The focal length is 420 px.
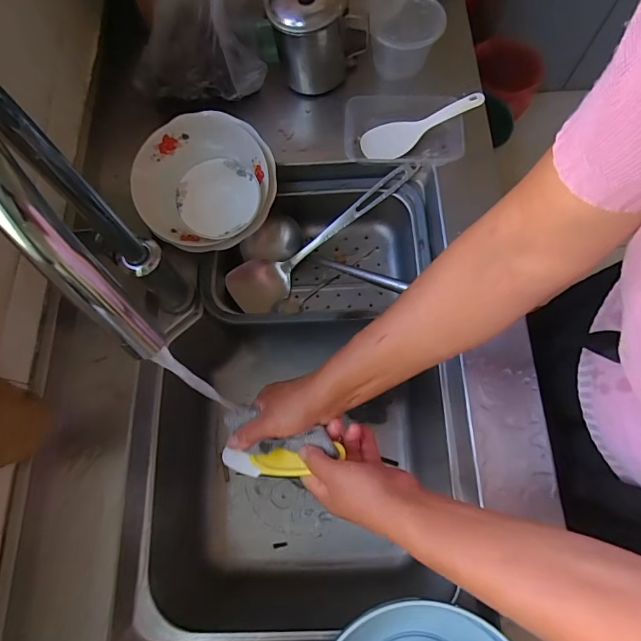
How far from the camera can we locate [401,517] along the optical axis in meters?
0.343

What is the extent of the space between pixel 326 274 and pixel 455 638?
19.80 inches

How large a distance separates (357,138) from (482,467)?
49.6 centimetres

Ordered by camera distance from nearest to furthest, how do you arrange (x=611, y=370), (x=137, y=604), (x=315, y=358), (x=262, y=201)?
(x=611, y=370)
(x=137, y=604)
(x=262, y=201)
(x=315, y=358)

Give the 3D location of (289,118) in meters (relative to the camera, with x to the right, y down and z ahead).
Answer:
(-0.048, -0.315, 0.656)

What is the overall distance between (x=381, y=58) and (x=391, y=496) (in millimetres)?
668

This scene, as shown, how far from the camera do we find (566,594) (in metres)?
0.278

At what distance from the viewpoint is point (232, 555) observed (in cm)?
64.8

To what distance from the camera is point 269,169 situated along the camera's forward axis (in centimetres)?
58.9

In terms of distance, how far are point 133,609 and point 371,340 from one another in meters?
0.414

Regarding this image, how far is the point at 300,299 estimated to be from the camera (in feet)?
2.253

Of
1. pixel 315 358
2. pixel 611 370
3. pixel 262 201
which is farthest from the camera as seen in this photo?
pixel 315 358

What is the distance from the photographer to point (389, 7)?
0.685 m

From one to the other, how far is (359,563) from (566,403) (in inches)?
15.14

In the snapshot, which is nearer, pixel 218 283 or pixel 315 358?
pixel 218 283

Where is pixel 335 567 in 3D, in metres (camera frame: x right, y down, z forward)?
(0.023, 0.377, 0.641)

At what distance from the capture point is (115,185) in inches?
28.96

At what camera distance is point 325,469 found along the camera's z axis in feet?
1.254

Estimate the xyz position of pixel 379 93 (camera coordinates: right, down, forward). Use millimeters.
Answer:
(88, -340, 630)

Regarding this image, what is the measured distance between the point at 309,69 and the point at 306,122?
9.6 centimetres

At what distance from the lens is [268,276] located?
66.1cm

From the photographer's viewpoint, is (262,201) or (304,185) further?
(304,185)
